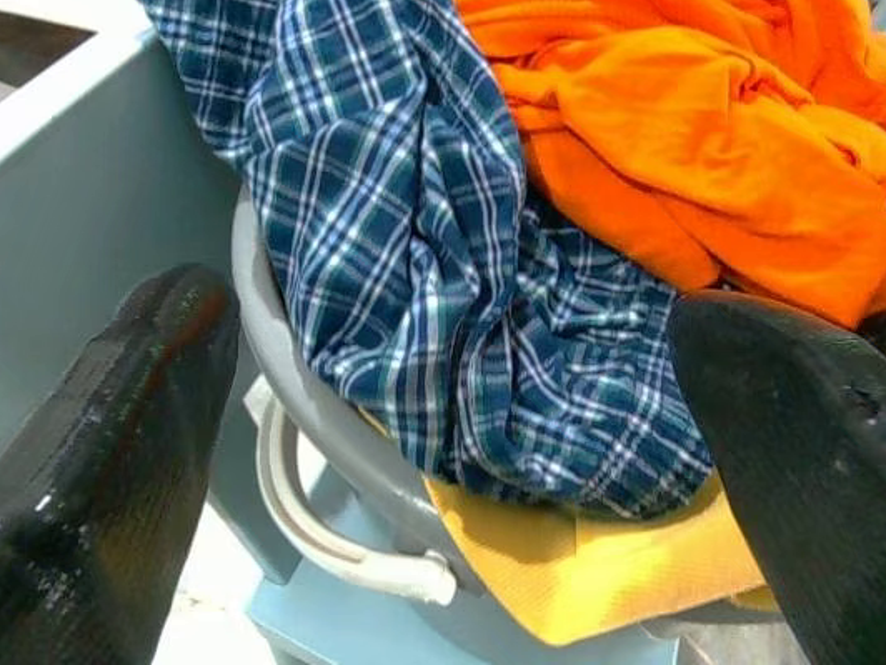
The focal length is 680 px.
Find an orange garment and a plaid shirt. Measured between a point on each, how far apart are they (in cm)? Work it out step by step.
Orange garment: pixel (701, 114), depth ≈ 21.6 cm
Plaid shirt: pixel (502, 340), depth ≈ 20.7 cm
Offset in the image plane ≈ 9.7 cm
Depth offset = 21.6 - 20.7 = 0.9 cm
Distance = sqrt(offset in the image plane^2 + depth offset^2) = sqrt(9.7^2 + 0.9^2) = 9.7 cm
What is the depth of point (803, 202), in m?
0.20
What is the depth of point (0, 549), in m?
0.05
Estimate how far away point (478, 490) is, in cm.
19.2
